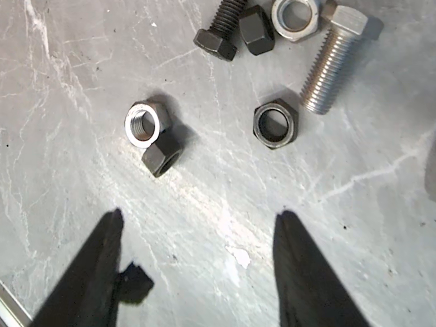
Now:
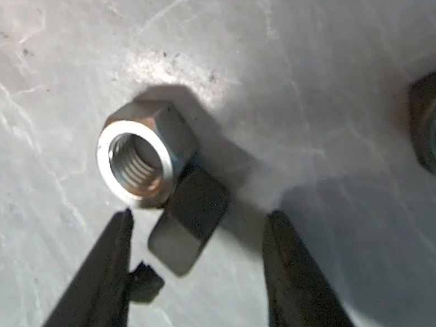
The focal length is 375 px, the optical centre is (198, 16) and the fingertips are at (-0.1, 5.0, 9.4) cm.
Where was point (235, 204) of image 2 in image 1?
[183, 157]
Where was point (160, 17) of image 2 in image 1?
[167, 63]
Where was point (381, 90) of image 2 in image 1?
[249, 108]
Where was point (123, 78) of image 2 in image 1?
[144, 88]
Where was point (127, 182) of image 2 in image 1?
[136, 134]
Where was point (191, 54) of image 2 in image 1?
[177, 82]
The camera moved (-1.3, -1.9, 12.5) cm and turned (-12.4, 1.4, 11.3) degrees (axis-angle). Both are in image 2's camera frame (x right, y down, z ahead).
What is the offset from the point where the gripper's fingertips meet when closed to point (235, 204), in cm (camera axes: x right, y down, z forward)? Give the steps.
In image 1: (183, 157)
Lens distortion: small
Without the rotation = (183, 157) rotated by (12.4, -1.4, -11.3) degrees = (194, 72)
Shift in y = 72 − 204 = -132 px
Pixels from centre = 72 − 16 = 56 px
Depth = (focal length × move down − pixels from centre × move ahead) / shift = (375 × (-1.9) − 56 × 12.5) / (-132) = (-712.5 − 700) / (-132) = -1412.5 / (-132) = 10.7 cm
Right of the camera ≈ 1.0 cm
Down from the camera ≈ 5.0 cm
Offset = (right, down, depth) − fingertips = (1.0, 5.0, 10.7) − (-0.1, 5.0, 9.4) = (1.1, 0.0, 1.3) cm
If I closed now, would that point be between the fingertips? maybe
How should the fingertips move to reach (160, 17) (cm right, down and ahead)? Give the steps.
In image 1: (167, 63)
Lens distortion: small, but non-square pixels can throw off triangulation
Depth by eye ≈ 10.1 cm
Right of the camera = (x − centre x) × depth / focal length = (160 − 198) × 10.1 / 375 = -1.0 cm
Down from the camera = (y − centre y) × depth / focal length = (17 − 16) × 10.1 / 375 = 0.0 cm
Offset = (right, down, depth) − fingertips = (-1.0, 0.0, 10.1) − (-0.1, 5.0, 9.4) = (-0.9, -5.0, 0.7) cm
If I closed now, would that point be between the fingertips? no
